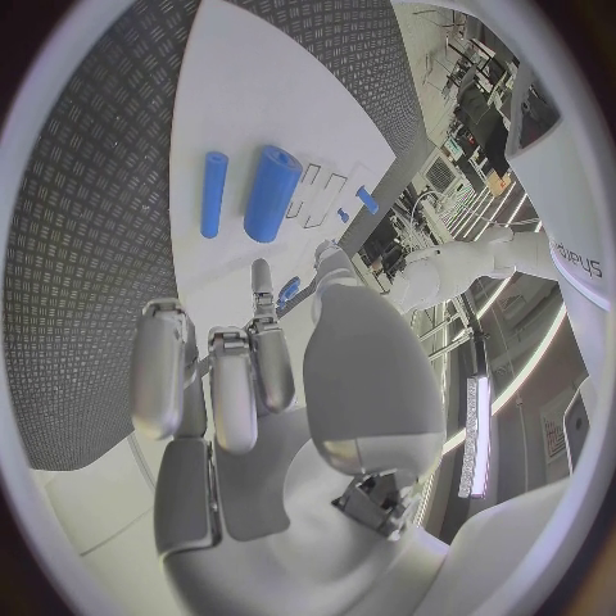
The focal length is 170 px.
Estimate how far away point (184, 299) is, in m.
0.16
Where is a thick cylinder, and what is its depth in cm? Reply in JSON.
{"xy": [271, 191], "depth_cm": 11.0}
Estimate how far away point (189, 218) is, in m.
0.10
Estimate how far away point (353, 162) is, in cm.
19.6
